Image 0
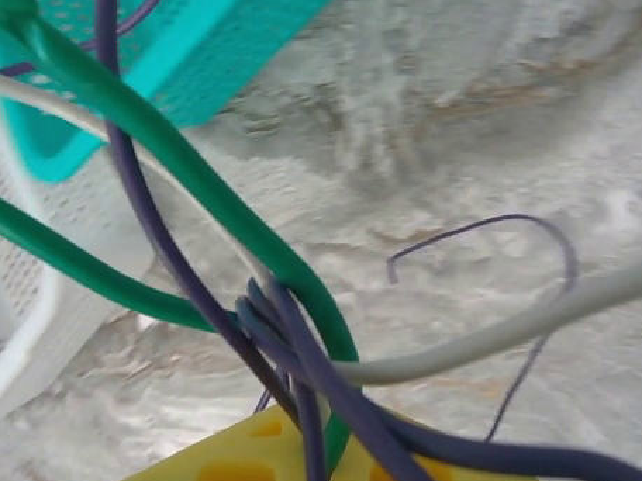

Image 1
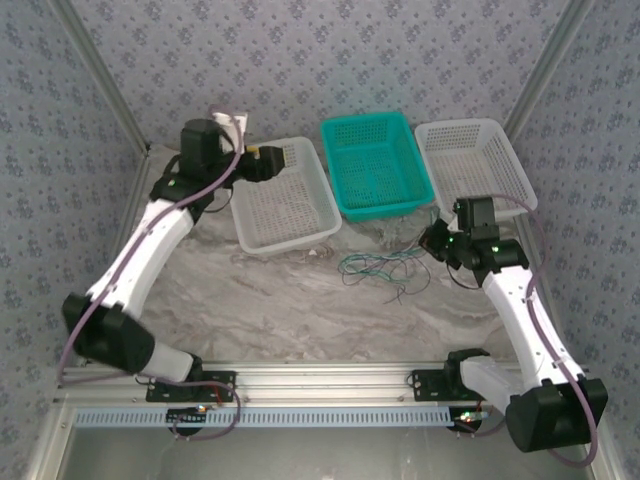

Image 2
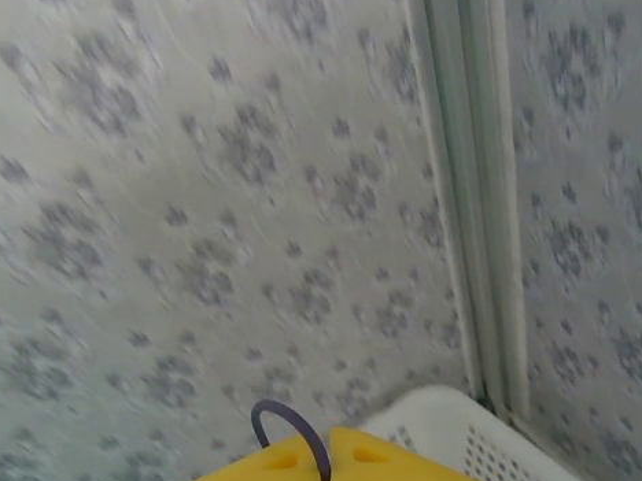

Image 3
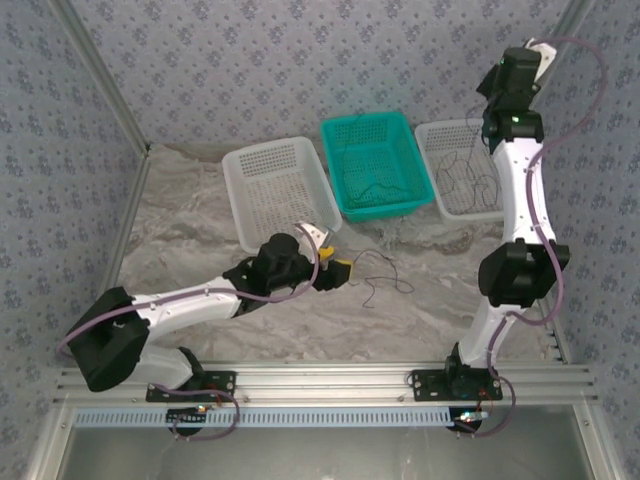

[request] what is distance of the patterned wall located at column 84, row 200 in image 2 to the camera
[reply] about 285 millimetres
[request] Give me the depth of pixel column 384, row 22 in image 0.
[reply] about 278 millimetres
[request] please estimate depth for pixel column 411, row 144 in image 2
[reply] about 373 millimetres
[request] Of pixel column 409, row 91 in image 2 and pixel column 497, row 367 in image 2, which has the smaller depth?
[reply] pixel column 409, row 91 in image 2
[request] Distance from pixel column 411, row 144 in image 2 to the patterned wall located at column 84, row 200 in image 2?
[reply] about 213 millimetres
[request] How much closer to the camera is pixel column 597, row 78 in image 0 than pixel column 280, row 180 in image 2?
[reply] 109 millimetres
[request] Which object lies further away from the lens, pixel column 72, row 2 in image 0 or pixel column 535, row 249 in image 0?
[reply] pixel column 72, row 2 in image 0
